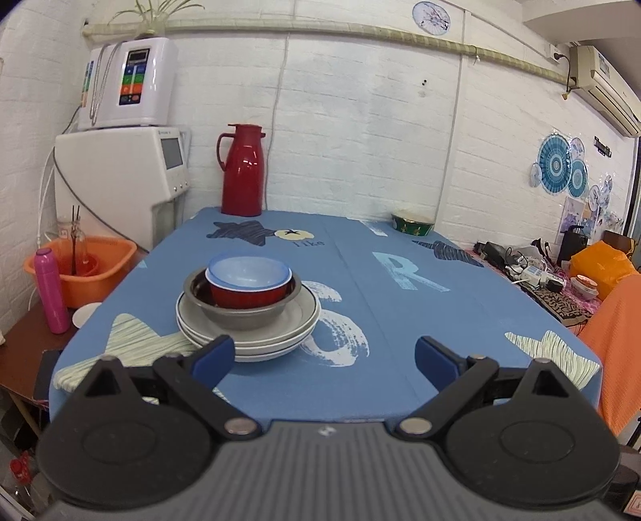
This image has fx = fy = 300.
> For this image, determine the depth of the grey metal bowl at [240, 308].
0.32m
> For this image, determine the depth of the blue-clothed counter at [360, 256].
0.73m
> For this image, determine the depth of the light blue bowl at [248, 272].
0.38m
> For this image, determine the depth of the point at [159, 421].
0.05m
